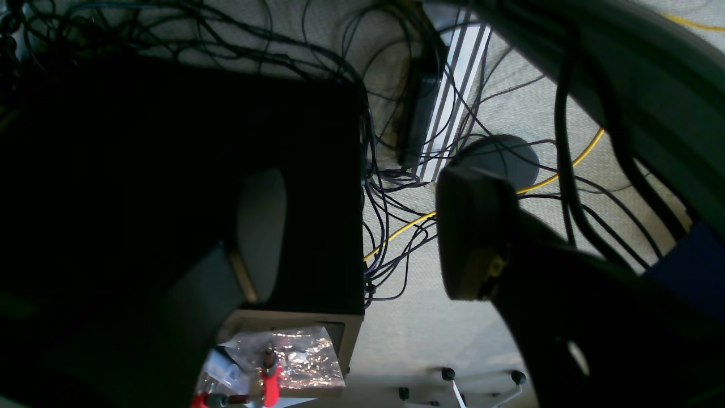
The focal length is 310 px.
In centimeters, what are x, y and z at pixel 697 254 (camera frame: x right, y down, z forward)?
(15.0, 2.1, 13.7)

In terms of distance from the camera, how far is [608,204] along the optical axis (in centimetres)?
89.8

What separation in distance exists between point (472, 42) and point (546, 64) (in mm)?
347

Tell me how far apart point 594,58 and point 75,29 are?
0.74 metres

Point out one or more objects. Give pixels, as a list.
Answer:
- black box (169, 170)

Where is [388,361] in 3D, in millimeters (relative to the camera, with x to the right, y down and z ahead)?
(95, 733, 1457)

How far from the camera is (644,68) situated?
16.9 centimetres

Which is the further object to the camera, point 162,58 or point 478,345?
point 478,345

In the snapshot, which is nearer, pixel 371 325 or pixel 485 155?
pixel 485 155

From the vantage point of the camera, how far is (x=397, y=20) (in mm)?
531

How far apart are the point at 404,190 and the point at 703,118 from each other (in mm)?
650

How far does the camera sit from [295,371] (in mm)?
301

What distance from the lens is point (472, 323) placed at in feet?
4.04

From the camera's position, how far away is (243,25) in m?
0.54

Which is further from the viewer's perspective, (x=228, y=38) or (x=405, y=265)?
(x=405, y=265)

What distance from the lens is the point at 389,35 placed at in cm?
54.5

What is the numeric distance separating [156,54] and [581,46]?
2.176ft

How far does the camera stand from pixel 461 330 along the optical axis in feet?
4.14
